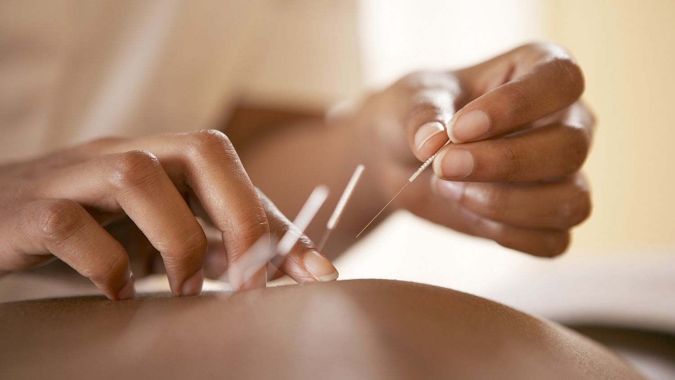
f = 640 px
Operator: Report the depth value at the acupuncture needle located at (407, 183). Use centimetres. Digits only.
Robot: 21.0
